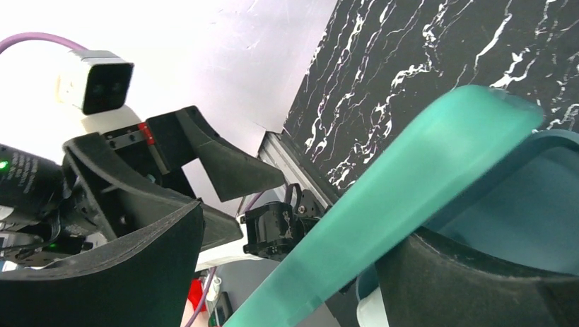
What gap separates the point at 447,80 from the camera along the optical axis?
38.8 centimetres

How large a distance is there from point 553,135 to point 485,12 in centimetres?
17.4

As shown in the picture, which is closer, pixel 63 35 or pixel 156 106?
pixel 63 35

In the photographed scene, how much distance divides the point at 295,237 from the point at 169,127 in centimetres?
25.1

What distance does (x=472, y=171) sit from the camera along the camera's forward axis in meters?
0.086

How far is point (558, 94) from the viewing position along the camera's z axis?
290 millimetres

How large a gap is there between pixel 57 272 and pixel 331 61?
594 millimetres

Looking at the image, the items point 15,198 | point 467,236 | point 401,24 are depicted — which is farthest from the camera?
point 401,24

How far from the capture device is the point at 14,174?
22.3 cm

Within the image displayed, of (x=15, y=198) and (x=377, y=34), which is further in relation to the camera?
(x=377, y=34)

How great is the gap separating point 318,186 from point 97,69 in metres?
0.419

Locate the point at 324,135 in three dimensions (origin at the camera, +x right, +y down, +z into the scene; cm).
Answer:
(6.6, -5.2, 58.3)

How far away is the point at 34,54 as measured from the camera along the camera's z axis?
0.502 m

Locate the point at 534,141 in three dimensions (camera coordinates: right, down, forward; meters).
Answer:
(0.232, -0.021, 0.288)

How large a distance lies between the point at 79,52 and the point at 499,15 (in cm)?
42.0

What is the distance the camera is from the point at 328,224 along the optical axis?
121 mm

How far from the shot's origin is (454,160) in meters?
0.088

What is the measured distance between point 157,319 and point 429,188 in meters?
0.094

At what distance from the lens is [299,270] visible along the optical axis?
0.136 metres

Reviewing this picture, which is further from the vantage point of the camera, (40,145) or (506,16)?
(40,145)

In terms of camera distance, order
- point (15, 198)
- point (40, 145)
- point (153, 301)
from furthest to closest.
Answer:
point (40, 145) → point (15, 198) → point (153, 301)

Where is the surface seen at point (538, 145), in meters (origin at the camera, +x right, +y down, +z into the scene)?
(0.238, -0.017, 0.290)

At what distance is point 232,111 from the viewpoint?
2.251 ft
